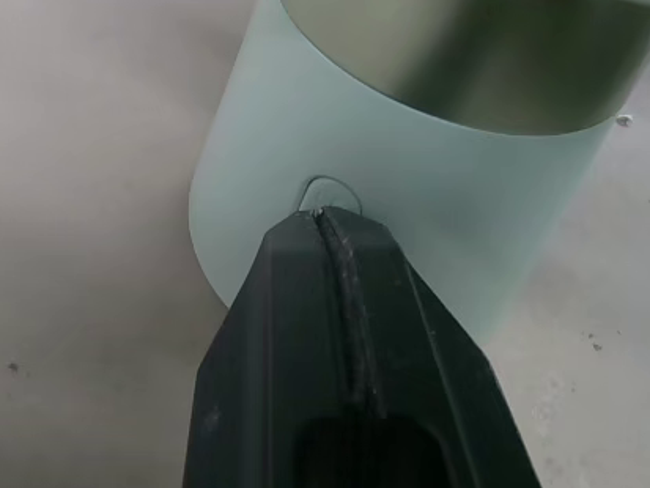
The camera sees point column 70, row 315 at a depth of 119 mm.
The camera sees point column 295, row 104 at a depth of 96 mm.
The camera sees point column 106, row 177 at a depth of 142 mm.
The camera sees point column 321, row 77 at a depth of 91 mm.
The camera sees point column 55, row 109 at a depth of 152 mm.
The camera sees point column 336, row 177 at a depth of 95 mm.
